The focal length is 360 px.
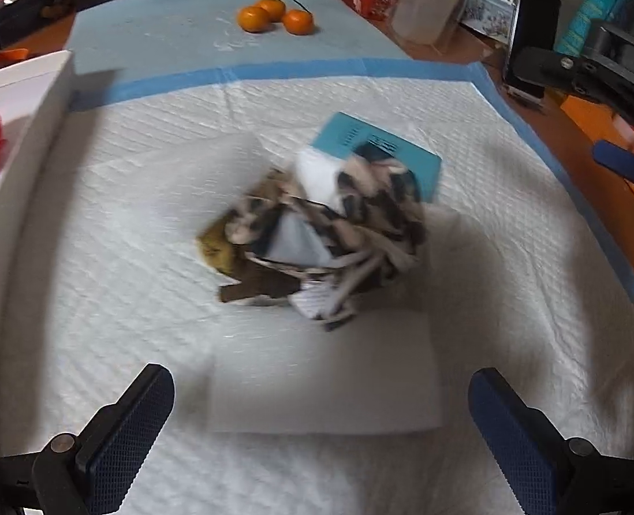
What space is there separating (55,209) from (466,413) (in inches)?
9.74

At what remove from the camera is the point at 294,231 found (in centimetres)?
12.8

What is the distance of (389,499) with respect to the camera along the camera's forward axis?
0.120 meters

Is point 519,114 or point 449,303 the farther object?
point 519,114

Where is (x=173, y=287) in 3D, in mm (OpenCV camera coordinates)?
(-67, 14, 156)

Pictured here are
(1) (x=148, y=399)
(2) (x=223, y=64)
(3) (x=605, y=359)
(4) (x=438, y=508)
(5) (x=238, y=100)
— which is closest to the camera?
(1) (x=148, y=399)

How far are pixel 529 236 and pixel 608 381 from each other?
4.75 inches

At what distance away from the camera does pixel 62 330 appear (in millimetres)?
132

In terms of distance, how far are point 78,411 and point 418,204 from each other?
0.165m

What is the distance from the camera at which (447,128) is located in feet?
0.905

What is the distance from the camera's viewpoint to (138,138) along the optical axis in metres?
0.207

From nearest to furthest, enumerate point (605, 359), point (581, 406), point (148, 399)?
point (148, 399) < point (581, 406) < point (605, 359)

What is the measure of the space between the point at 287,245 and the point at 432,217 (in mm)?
117

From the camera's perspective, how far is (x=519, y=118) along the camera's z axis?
1.052 feet

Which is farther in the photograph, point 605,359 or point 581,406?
point 605,359

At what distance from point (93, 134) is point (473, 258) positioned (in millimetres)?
266

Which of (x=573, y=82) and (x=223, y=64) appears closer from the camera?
(x=573, y=82)

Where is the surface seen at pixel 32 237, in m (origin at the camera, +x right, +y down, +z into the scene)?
(-0.161, -0.013, 0.153)

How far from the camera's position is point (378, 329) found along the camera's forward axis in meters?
0.163

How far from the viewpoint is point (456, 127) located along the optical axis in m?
0.280

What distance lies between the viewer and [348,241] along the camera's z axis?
128 mm

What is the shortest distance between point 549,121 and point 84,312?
505mm

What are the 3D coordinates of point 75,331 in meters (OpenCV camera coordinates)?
(-0.111, 0.032, 0.134)
